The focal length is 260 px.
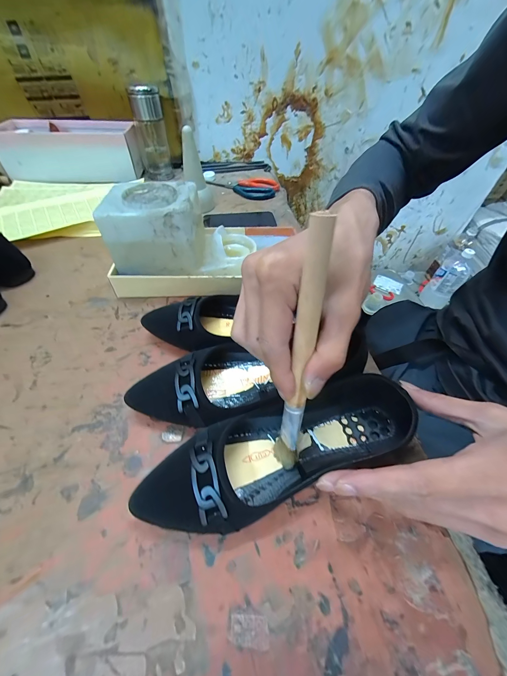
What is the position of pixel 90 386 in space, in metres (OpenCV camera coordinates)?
(-0.181, 0.054, 0.285)

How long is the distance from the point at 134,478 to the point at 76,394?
118 mm

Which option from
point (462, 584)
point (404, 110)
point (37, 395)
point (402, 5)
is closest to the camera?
point (462, 584)

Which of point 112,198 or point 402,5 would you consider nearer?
point 112,198

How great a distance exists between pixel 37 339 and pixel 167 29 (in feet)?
2.35

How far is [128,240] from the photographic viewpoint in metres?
0.32

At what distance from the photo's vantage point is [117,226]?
308 mm

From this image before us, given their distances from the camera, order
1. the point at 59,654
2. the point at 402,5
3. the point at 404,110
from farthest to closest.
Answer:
the point at 404,110
the point at 402,5
the point at 59,654

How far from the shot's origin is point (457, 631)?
0.562 feet

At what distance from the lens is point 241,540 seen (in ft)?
0.66

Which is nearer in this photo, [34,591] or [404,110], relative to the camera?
[34,591]

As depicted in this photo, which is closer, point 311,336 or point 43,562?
point 311,336

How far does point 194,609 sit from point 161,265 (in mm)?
351

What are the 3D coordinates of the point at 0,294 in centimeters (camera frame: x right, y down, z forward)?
(-35.8, -6.2, 36.2)

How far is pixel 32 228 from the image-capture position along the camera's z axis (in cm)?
45.3

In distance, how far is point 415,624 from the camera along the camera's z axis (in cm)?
17.5

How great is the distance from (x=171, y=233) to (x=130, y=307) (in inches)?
4.93

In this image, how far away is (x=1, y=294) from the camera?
14.42 inches

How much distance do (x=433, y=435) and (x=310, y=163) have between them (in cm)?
81.6

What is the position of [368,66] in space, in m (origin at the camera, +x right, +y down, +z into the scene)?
(0.281, -0.660, 0.623)

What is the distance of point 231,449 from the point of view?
0.24 m

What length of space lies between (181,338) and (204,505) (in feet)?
0.55

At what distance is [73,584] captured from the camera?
184 millimetres
